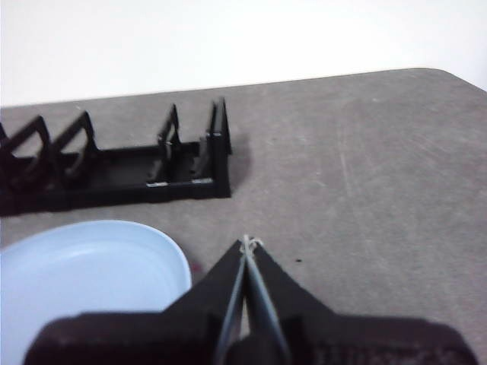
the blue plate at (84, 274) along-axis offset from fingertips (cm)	13.5
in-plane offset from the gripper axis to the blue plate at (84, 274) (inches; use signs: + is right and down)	-5.6, 4.4
